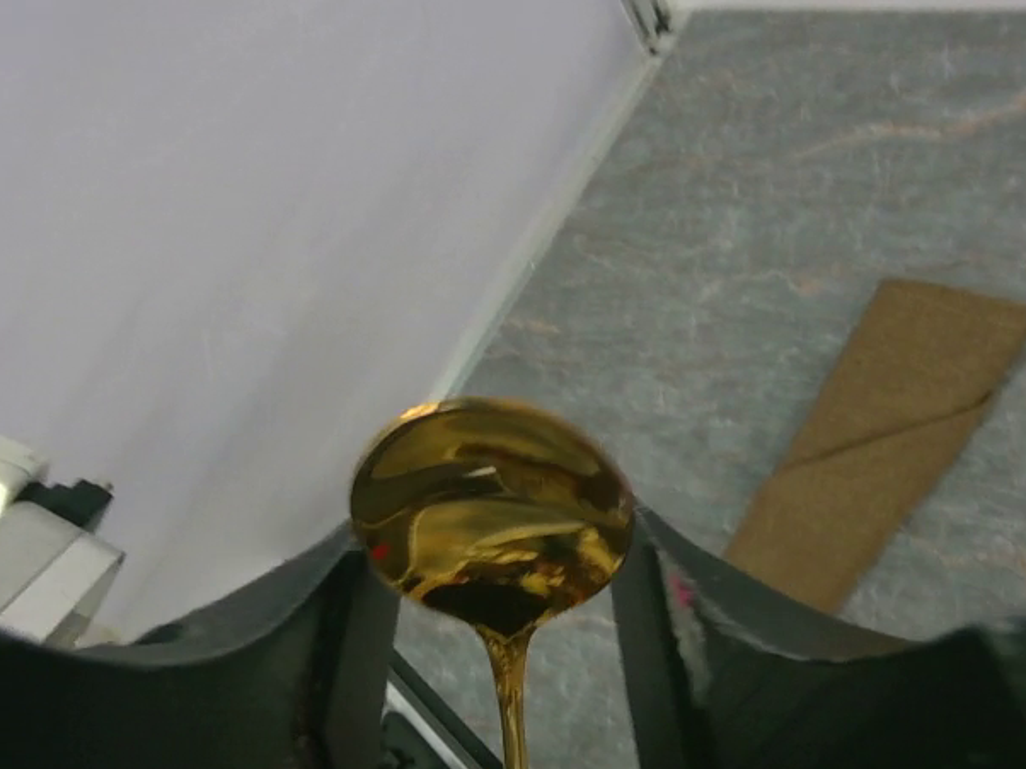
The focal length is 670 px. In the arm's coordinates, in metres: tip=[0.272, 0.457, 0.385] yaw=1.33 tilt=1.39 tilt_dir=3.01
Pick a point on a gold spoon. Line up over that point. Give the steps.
Gold spoon: at (491, 512)
Going straight down, the gripper lands at: (809, 674)
Offset right in the image ≈ 0.018 m, ignoring height (the point only appears left of the landing spot because of the viewpoint)
Offset up in the image ≈ -0.015 m, ignoring height (the point only appears above the landing spot because of the viewpoint)
Image right, in the arm's axes = (cos(yaw), sin(yaw)) = (cos(1.33), sin(1.33)) = (0.238, 0.971)
Image up, in the arm's axes = (-sin(yaw), cos(yaw)) = (-0.971, 0.238)
Move = offset right × image right + offset up × image up = 0.018 × (0.238, 0.971) + (-0.015) × (-0.971, 0.238) = (0.019, 0.014) m
Goal = tip + move = (0.272, 0.457) + (0.019, 0.014) = (0.291, 0.471) m
Distance to move = √(0.019² + 0.014²) = 0.024 m
Lined up already (within 0.02 m)? 0.024 ≥ 0.02, so no
